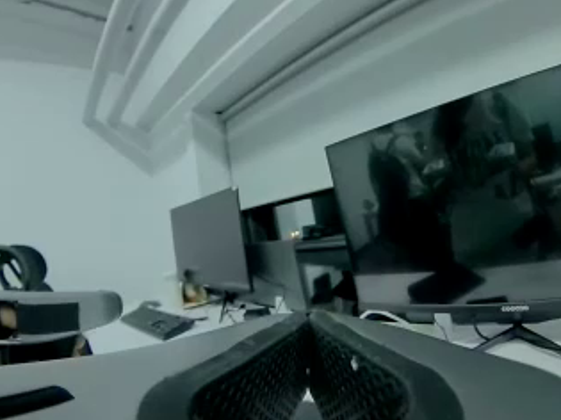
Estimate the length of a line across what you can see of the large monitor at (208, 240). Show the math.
True size ≈ 35.7 cm
Edges: (202, 200), (216, 290)
Apparent size = √((216 − 202)² + (290 − 200)²) = 91 px
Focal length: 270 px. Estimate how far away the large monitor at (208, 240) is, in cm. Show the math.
Distance from the camera = focal length × true size ÷ apparent size = 270 × 35.7 ÷ 91 = 105.9 cm
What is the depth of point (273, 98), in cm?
129.2
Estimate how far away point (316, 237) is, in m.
1.272
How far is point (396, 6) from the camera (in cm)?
82.5
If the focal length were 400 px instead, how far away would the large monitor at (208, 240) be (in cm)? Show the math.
Distance from the camera = focal length × true size ÷ apparent size = 400 × 35.7 ÷ 91 = 156.9 cm
